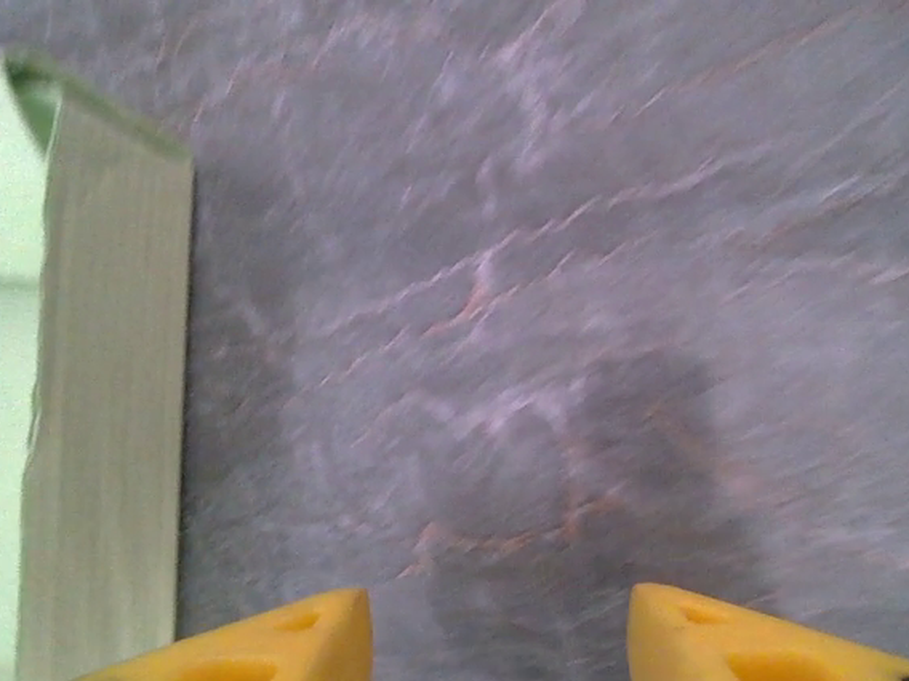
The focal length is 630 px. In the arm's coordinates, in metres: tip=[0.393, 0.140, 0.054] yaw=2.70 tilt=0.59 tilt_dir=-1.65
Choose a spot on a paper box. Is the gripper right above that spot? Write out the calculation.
Paper box: at (84, 191)
Where the gripper would land: (534, 569)
Offset right in the picture ≈ -0.078 m
Offset up in the picture ≈ 0.072 m
Picture right, in the arm's axes = (cos(yaw), sin(yaw)) = (cos(2.70), sin(2.70)) = (-0.904, 0.427)
Picture up, in the arm's axes = (-sin(yaw), cos(yaw)) = (-0.427, -0.904)
Move = offset right · picture right + offset up · picture up = -0.078 · (-0.904, 0.427) + 0.072 · (-0.427, -0.904) = (0.040, -0.098) m
Goal = tip + move = (0.393, 0.140) + (0.040, -0.098) = (0.433, 0.042) m
Distance to move = √(0.040² + (-0.098)²) = 0.106 m
Lined up (within 0.02 m)? 0.106 ≥ 0.02, so no
